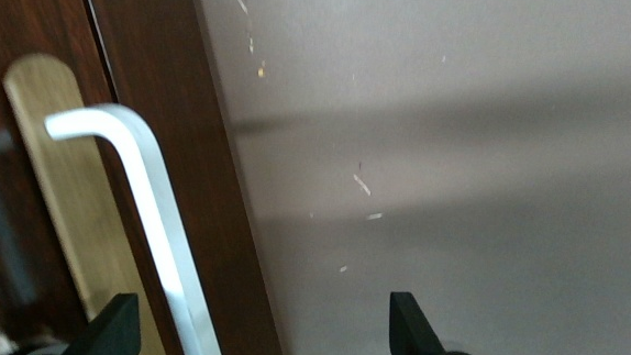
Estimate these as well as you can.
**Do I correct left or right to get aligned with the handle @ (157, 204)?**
left

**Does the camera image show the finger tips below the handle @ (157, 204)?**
yes

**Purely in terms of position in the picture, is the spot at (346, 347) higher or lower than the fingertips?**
lower

